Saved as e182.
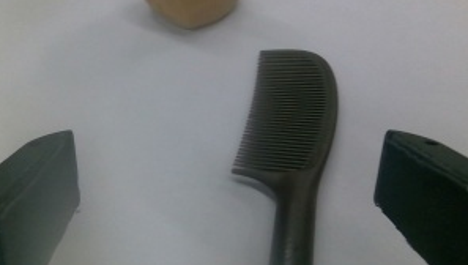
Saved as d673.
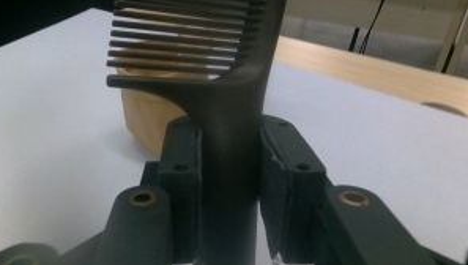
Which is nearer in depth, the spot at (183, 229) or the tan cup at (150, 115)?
Of the spot at (183, 229) and the tan cup at (150, 115), the shallower in depth is the spot at (183, 229).
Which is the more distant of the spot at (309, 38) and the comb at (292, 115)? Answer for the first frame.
Measured from the camera, the farther of the spot at (309, 38) and the comb at (292, 115) is the spot at (309, 38).
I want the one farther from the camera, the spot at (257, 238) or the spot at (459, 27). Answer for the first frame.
Comparing how far the spot at (257, 238) and the spot at (459, 27) are from the camera, the farther is the spot at (459, 27).
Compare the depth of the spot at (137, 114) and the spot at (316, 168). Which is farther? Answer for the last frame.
When the spot at (137, 114) and the spot at (316, 168) are compared by camera distance, the farther is the spot at (137, 114).
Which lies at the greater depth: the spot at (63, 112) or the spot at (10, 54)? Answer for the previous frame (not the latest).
Between the spot at (63, 112) and the spot at (10, 54), the object deeper in the scene is the spot at (10, 54).
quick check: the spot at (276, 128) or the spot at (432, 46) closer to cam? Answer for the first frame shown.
Depth-wise, of the spot at (276, 128) and the spot at (432, 46), the nearer is the spot at (276, 128).
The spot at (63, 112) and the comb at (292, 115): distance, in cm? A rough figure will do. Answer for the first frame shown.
The distance from the spot at (63, 112) to the comb at (292, 115) is 16 cm.
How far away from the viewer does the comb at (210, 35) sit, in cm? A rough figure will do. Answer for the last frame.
Measured from the camera, the comb at (210, 35) is 9 cm away.
